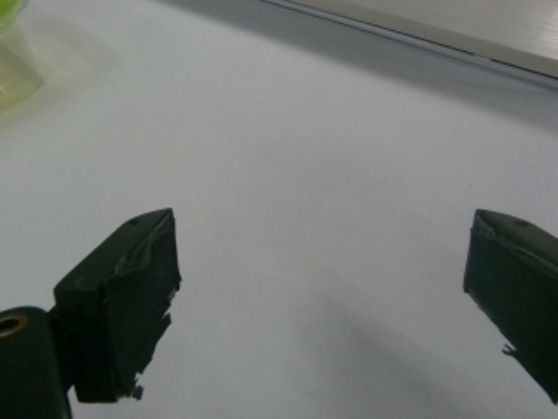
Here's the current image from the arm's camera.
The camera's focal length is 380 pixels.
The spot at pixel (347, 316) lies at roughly 14.5 cm from the camera.
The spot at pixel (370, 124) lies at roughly 20.4 cm from the camera.
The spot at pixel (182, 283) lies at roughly 15.9 cm from the camera.
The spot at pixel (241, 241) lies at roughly 16.8 cm from the camera.
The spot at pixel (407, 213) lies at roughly 17.0 cm from the camera.
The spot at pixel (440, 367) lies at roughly 13.2 cm from the camera.
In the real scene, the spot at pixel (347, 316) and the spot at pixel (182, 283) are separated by 6.9 cm, point to point.
